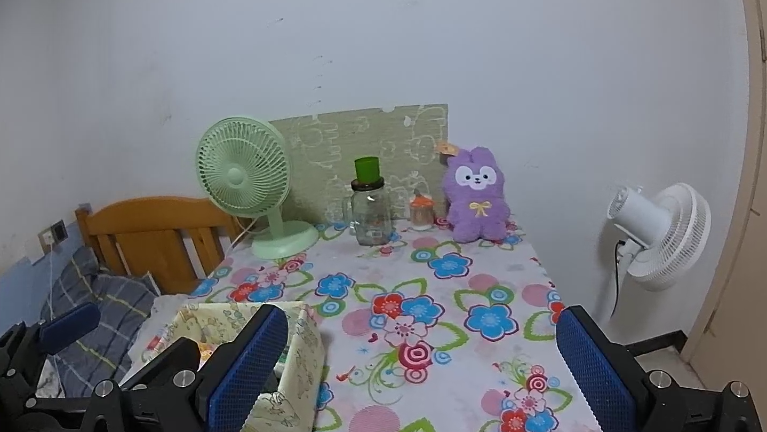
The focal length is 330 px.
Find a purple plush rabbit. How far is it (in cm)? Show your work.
Location: (477, 196)
Edge pixels: (448, 201), (504, 191)
Size in the image = sqrt((504 - 448)^2 + (201 - 191)^2) = 57 px
Actual size ≈ 12.7 cm
Depth = focal length * actual size / size in the image = 330 * 12.7 / 57 = 73.5 cm
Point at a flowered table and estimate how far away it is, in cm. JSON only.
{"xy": [434, 383], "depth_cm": 36.8}
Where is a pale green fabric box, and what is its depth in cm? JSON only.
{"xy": [300, 367], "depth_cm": 30.3}
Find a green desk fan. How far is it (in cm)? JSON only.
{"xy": [247, 180], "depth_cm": 57.1}
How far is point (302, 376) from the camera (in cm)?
30.1
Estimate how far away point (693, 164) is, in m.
0.779
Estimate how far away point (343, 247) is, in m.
0.723
